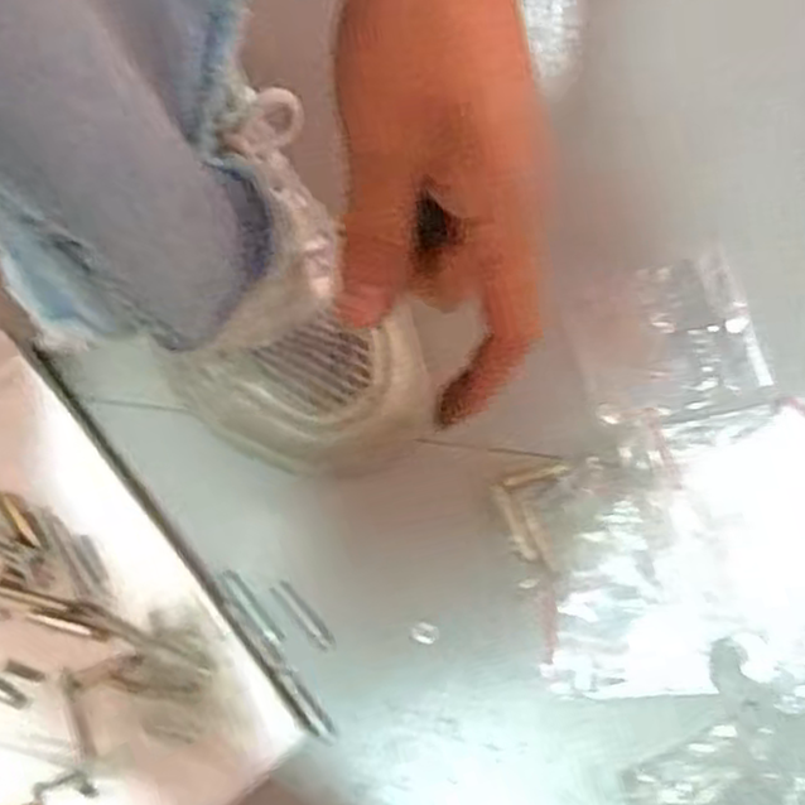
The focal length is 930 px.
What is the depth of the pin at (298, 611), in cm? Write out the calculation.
Opposite edges: (275, 582), (332, 648)
True span ≈ 3.7 cm
Apparent span = √((332 - 275)² + (648 - 582)²) = 87 px
Distance from the camera = focal length × true span / apparent span = 930 × 3.7 / 87 = 39.6 cm
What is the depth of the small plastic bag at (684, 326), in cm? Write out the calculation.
Opposite edges: (575, 363), (751, 316)
True span ≈ 8.2 cm
Apparent span = √((751 - 575)² + (363 - 316)²) = 182 px
Distance from the camera = focal length × true span / apparent span = 930 × 8.2 / 182 = 41.9 cm
